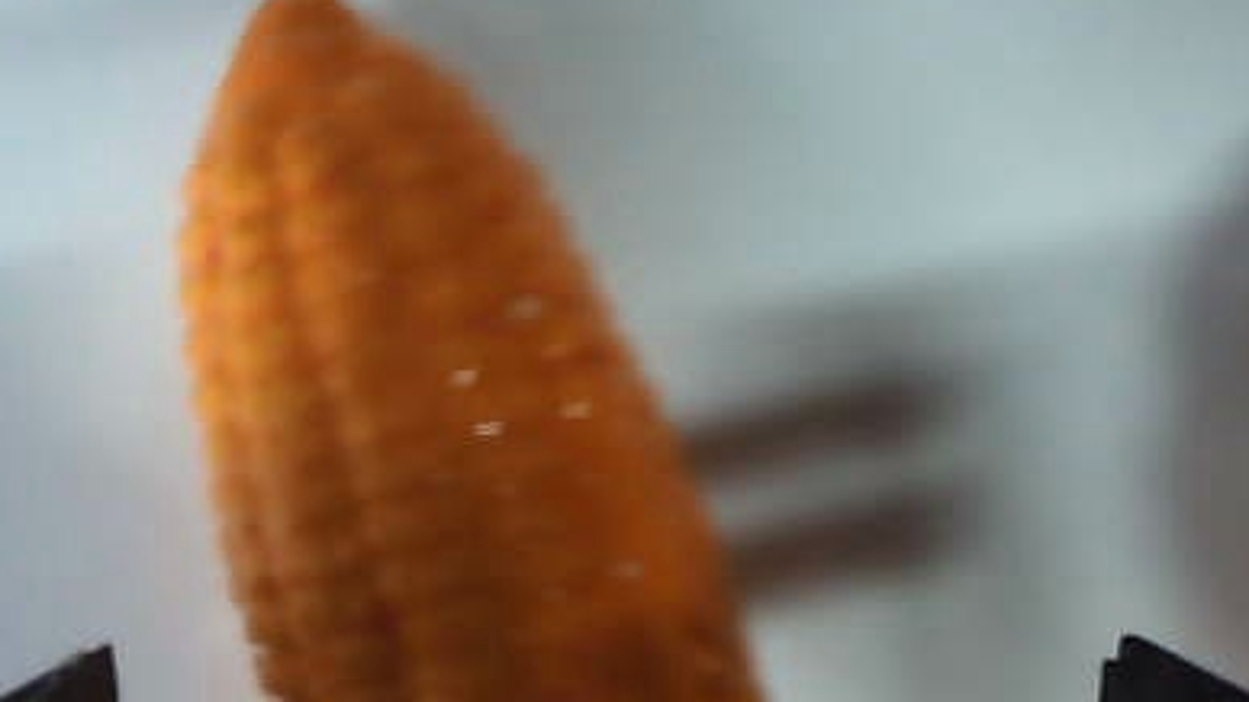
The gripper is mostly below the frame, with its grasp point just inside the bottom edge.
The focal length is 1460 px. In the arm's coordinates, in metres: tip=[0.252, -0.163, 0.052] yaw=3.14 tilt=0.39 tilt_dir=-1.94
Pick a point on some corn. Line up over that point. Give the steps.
Corn: at (532, 690)
Spot straight below the gripper: (615, 694)
Offset right in the image ≈ -0.010 m
Offset up in the image ≈ 0.006 m
Image right, in the arm's axes = (cos(yaw), sin(yaw)) = (cos(3.14), sin(3.14)) = (-1.000, 0.002)
Image up, in the arm's axes = (-sin(yaw), cos(yaw)) = (-0.002, -1.000)
Move = offset right × image right + offset up × image up = -0.010 × (-1.000, 0.002) + 0.006 × (-0.002, -1.000) = (0.010, -0.006) m
Goal = tip + move = (0.252, -0.163) + (0.010, -0.006) = (0.262, -0.169) m
Length of the move = √(0.010² + (-0.006)²) = 0.012 m
Already lined up (within 0.02 m)? 0.012 < 0.02, so yes
